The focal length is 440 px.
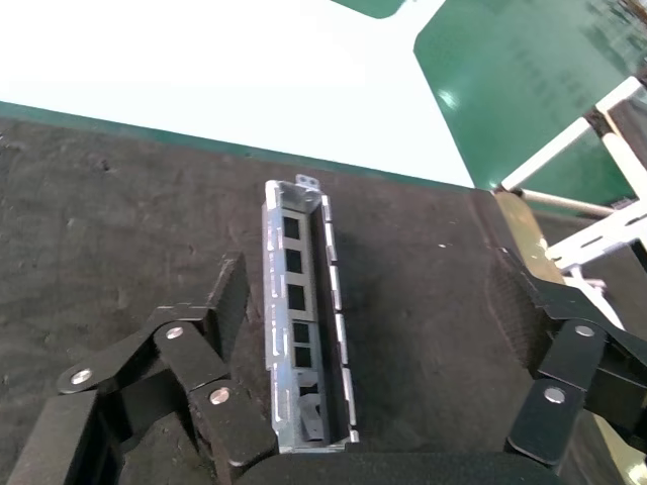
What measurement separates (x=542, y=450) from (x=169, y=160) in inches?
8.21

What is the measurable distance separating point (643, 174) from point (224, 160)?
852mm

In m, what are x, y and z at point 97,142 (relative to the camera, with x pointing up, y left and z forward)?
(0.047, 0.107, 0.214)

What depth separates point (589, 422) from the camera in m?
0.260

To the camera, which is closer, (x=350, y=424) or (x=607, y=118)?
(x=350, y=424)

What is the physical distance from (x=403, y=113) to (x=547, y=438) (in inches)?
21.92

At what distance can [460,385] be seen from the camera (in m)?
0.236

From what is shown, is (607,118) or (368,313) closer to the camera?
(368,313)

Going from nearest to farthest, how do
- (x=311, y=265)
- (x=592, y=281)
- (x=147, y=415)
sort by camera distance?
1. (x=147, y=415)
2. (x=311, y=265)
3. (x=592, y=281)

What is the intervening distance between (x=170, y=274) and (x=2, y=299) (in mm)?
59

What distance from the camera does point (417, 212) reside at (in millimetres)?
300

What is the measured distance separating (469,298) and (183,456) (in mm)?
191

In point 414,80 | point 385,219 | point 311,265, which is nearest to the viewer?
point 311,265

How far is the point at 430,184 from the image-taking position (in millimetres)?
326

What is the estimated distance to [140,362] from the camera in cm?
10.8

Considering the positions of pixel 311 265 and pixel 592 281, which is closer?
pixel 311 265

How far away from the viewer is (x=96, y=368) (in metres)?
0.103

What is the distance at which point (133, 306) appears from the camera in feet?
0.585

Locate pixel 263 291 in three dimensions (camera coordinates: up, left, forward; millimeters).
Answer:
(-23, 28, 211)

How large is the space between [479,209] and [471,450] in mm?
181

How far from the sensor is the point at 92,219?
0.626 ft

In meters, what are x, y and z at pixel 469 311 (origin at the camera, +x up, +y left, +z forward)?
(-0.043, -0.091, 0.270)

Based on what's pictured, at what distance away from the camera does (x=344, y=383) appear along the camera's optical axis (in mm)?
183
